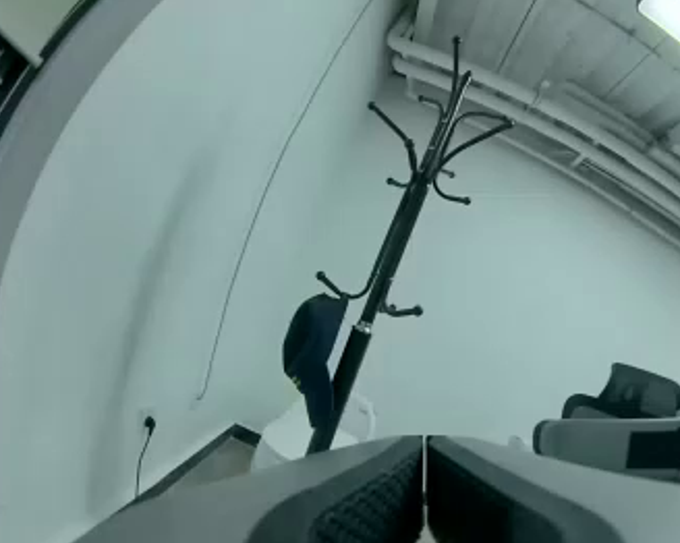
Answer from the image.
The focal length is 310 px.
Prompt: the point at (x=224, y=220) further from lens than the point at (x=645, y=295)
Answer yes or no.
Response: No.

Prompt: What is the distance between the point at (x=645, y=295) and the point at (x=224, y=220), measured point to point?
Response: Approximately 2.90 metres.

Prompt: Is the separation between the point at (x=569, y=274) and the camera under 0.8 metres? Answer yes or no.
Response: No.

Prompt: Let me know the depth of the point at (x=353, y=195).
Response: Approximately 2.15 metres.

Prompt: Hey, which is nearer the camera, the point at (x=324, y=199) or the point at (x=548, y=427)?
Response: The point at (x=548, y=427).

